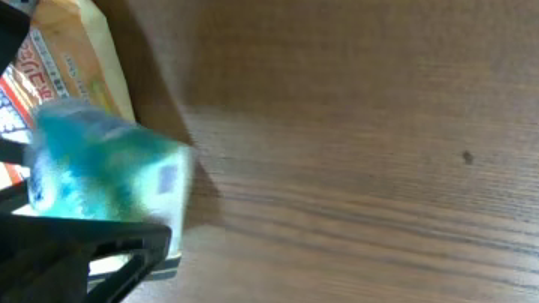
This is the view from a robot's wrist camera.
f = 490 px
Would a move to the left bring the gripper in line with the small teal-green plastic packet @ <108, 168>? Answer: yes
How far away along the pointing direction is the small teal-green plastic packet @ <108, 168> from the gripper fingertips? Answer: 9.6 cm
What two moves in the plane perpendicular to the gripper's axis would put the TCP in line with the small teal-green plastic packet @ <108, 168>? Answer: left by 8.6 cm, down by 4.4 cm
